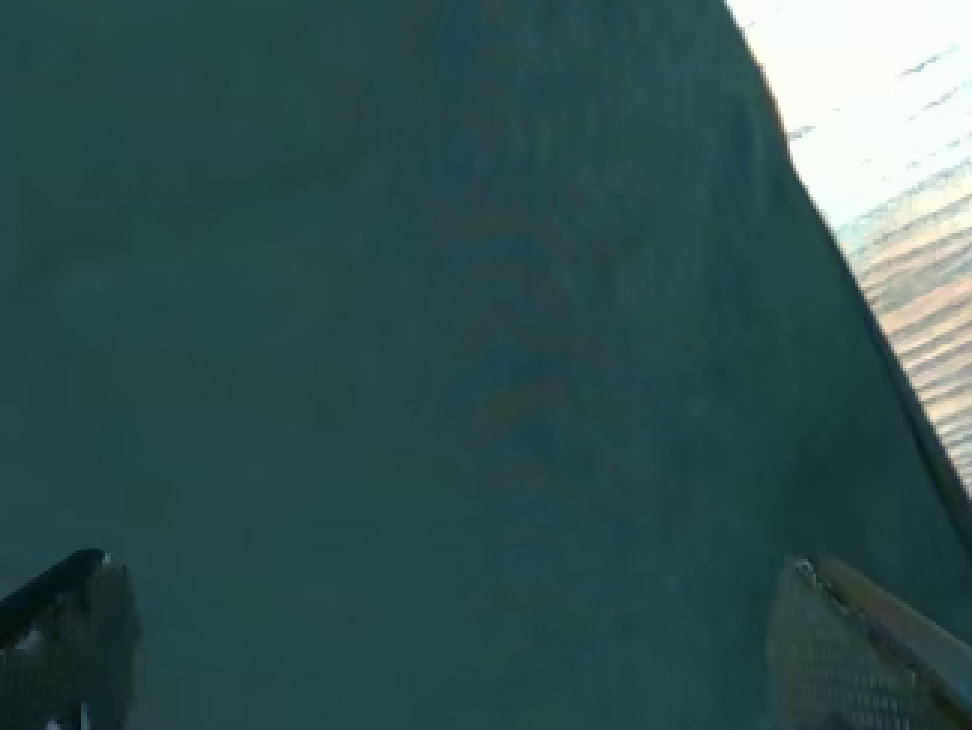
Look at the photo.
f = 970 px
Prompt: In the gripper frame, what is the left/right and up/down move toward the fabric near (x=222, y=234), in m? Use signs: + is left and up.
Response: [+0.077, -0.059]

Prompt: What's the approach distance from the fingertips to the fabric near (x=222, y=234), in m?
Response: 0.225

